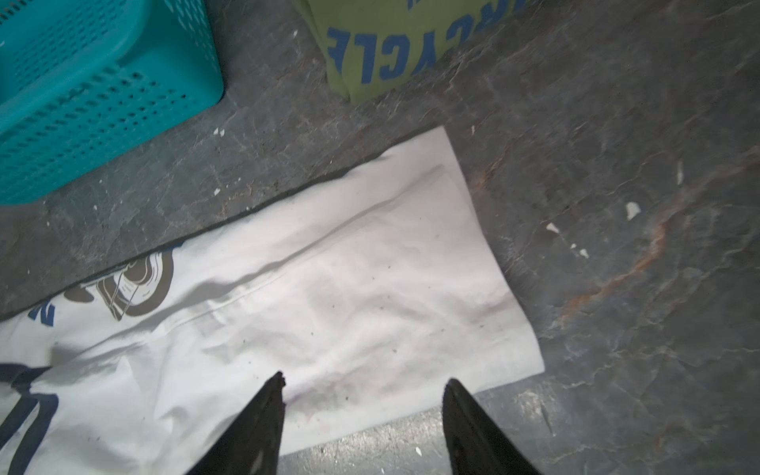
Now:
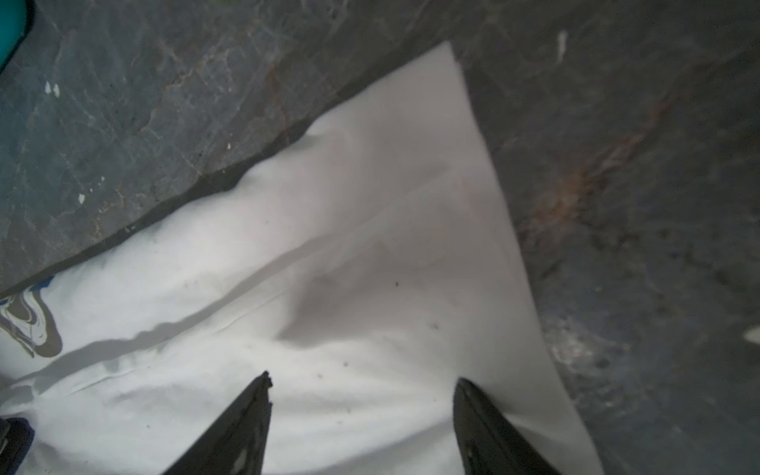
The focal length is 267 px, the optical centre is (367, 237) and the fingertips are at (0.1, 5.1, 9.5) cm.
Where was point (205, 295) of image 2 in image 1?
[310, 237]
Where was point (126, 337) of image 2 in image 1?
[230, 280]
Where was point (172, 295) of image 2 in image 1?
[284, 241]
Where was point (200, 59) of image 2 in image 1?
[322, 124]
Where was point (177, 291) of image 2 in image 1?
[289, 238]
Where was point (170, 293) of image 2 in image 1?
[283, 239]
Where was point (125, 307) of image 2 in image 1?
[242, 254]
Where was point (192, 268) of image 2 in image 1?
[302, 223]
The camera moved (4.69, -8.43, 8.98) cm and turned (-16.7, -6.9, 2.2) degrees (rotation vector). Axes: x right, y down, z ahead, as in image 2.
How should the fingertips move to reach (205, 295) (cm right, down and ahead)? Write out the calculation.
Same point in image 1: (310, 237)
Lens distortion: small
Corrected for the turn = (310, 237) rotated by (16.7, 6.9, -2.2) degrees = (340, 159)
Shift in y = 159 - 295 = -136 px
Pixels from centre = 159 - 237 = -78 px
Depth = (focal length * move down - pixels from centre * move ahead) / shift = (267 * (-8.43) - (-78) * 8.98) / (-136) = (-2250.81 - (-700.44)) / (-136) = -1550.37 / (-136) = 11.4 cm
Right of the camera ≈ -6.9 cm
Down from the camera ≈ 2.3 cm
From the fingertips = (right, down, depth) - fingertips = (-6.9, 2.3, 11.4) - (0.1, 5.1, 9.5) = (-7.0, -2.8, 1.9) cm
Between the fingers? no
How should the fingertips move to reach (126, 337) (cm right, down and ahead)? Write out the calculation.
Same point in image 1: (230, 280)
Lens distortion: small
Corrected for the turn = (230, 280) rotated by (16.7, 6.9, -2.2) degrees = (269, 206)
Shift in x = 269 - 126 = 143 px
Pixels from centre = 269 - 367 = -98 px
Depth = (focal length * move right - pixels from centre * move ahead) / shift = (267 * 4.69 - (-98) * 8.98) / 143 = (1252.23 - (-880.04)) / 143 = 2132.27 / 143 = 14.9 cm
Right of the camera ≈ -13.5 cm
Down from the camera ≈ 5.2 cm
From the fingertips = (right, down, depth) - fingertips = (-13.5, 5.2, 14.9) - (0.1, 5.1, 9.5) = (-13.6, 0.1, 5.4) cm
Between the fingers? no
